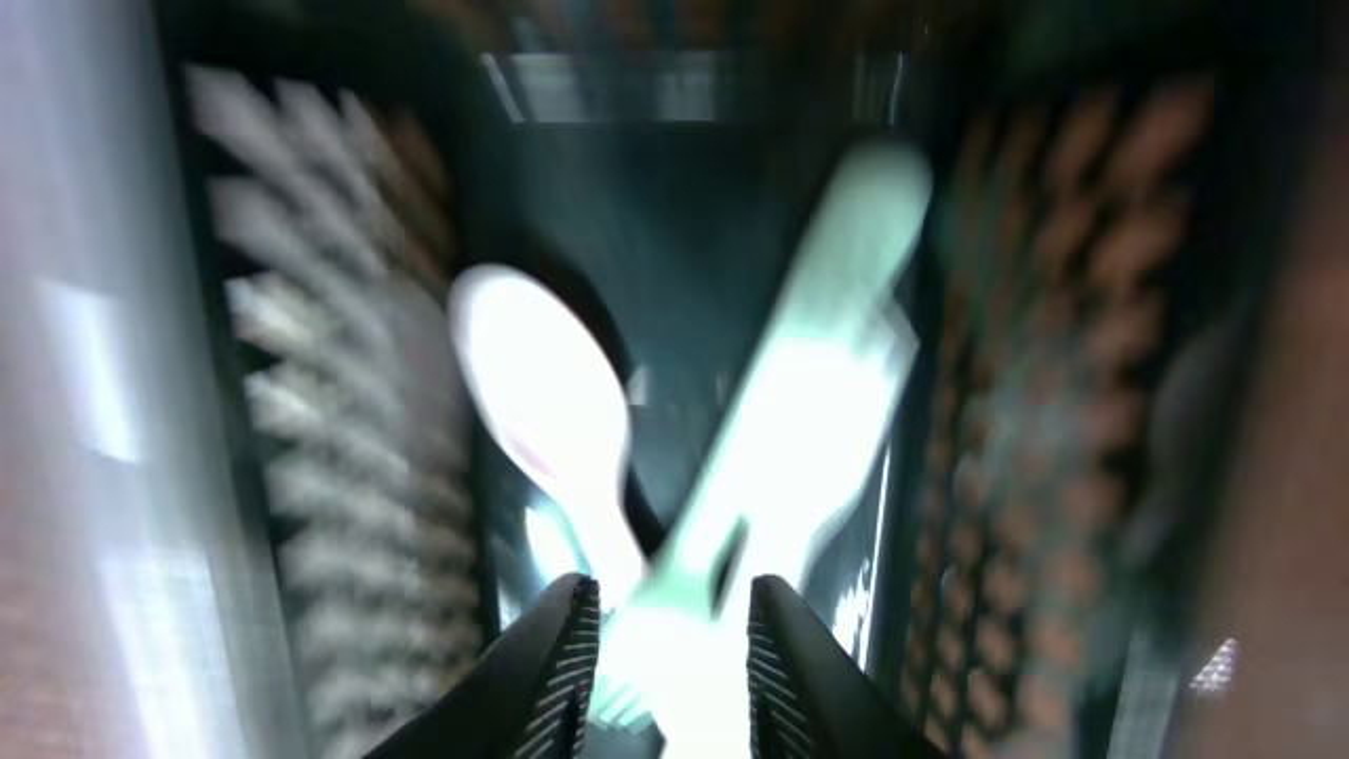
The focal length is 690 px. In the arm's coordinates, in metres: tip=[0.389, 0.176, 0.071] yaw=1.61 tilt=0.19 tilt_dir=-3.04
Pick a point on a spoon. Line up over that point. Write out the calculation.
Spoon: pixel (540, 380)
Going straight down, the gripper lands at: (673, 448)
Error right in the picture: about -0.030 m
Error up in the picture: about 0.018 m
Picture right, in the arm's axes = (cos(yaw), sin(yaw)) = (cos(1.61), sin(1.61)) = (-0.039, 0.999)
Picture up, in the arm's axes = (-sin(yaw), cos(yaw)) = (-0.999, -0.039)
Move = error right * picture right + error up * picture up = -0.030 * (-0.039, 0.999) + 0.018 * (-0.999, -0.039) = (-0.017, -0.031) m
Goal = tip + move = (0.389, 0.176) + (-0.017, -0.031) = (0.372, 0.145) m
Length of the move = sqrt((-0.017)^2 + (-0.031)^2) = 0.035 m
Lined up already (within 0.02 m)? 0.035 >= 0.02, so no
